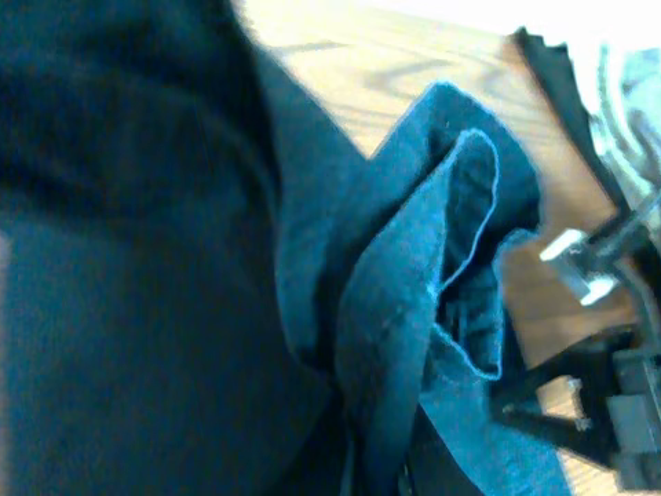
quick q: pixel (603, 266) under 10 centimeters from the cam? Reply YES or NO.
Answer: NO
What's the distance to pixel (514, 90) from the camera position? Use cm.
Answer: 45.9 centimeters
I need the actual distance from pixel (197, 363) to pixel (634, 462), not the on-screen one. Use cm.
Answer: 21.1 centimeters
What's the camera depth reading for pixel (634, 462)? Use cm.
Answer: 19.2 centimeters
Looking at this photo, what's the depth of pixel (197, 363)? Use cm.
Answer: 22.2 centimeters
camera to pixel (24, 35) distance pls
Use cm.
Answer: 26.1 centimeters
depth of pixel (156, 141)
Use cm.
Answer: 26.4 centimeters
